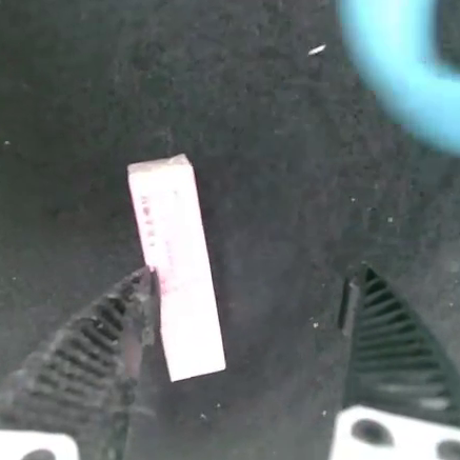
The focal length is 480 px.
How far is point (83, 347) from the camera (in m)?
0.098
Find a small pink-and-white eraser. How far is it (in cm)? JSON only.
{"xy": [163, 193], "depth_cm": 12.6}
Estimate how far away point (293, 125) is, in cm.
13.6
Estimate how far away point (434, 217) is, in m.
0.149
